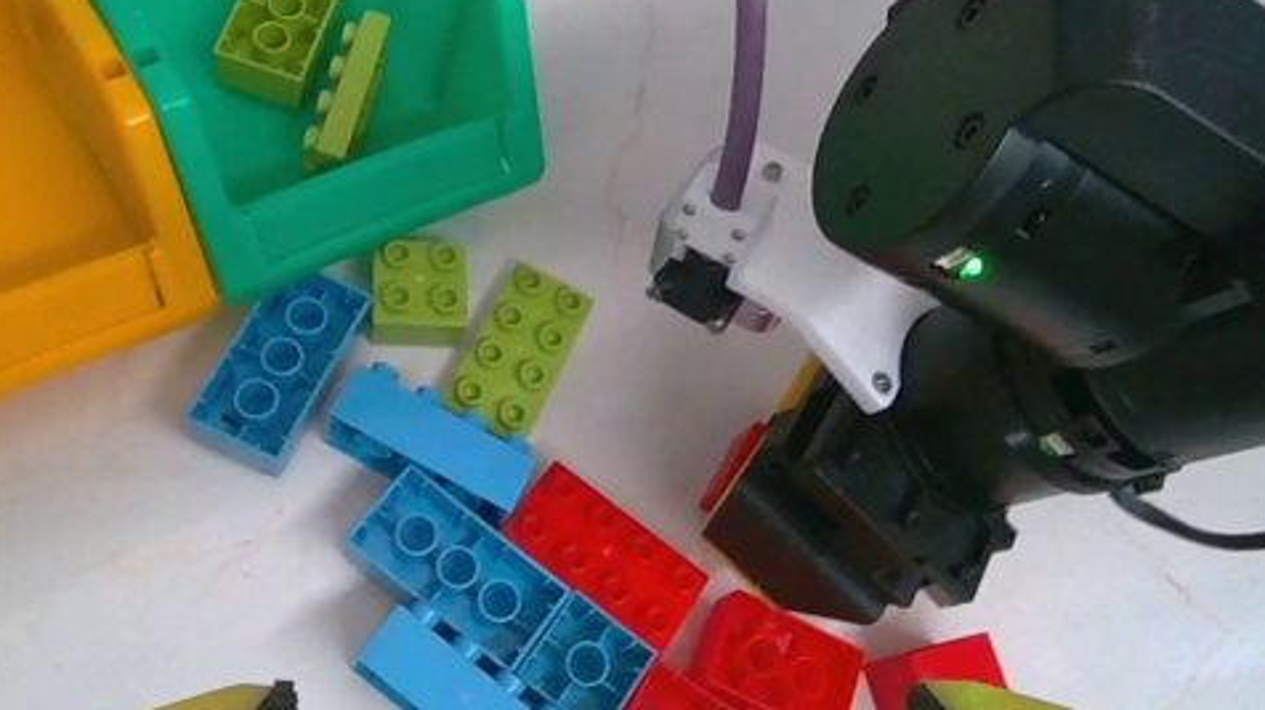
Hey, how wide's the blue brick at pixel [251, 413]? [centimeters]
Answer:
roughly 3.2 cm
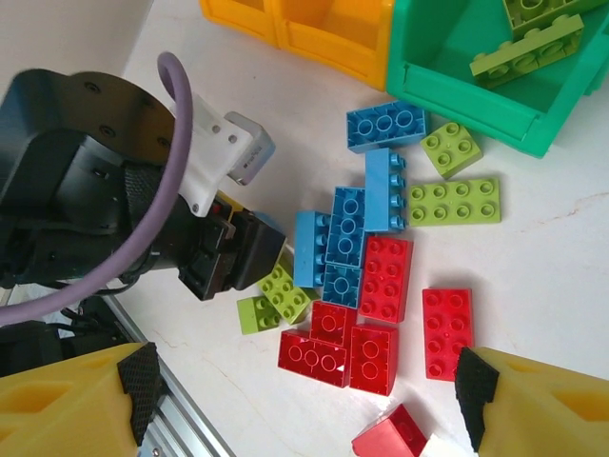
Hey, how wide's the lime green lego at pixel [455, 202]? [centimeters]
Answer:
roughly 3.2 cm
